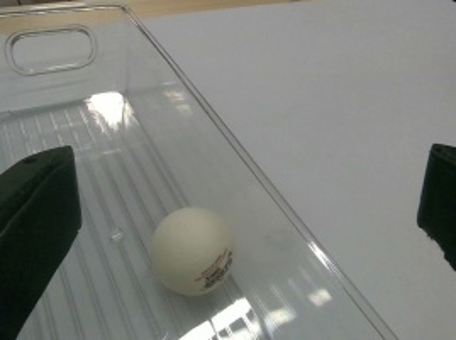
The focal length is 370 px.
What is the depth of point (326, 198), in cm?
24.6
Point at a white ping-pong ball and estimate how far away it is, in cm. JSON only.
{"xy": [194, 249], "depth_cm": 16.0}
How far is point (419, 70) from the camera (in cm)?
39.7
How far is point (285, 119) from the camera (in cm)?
30.1
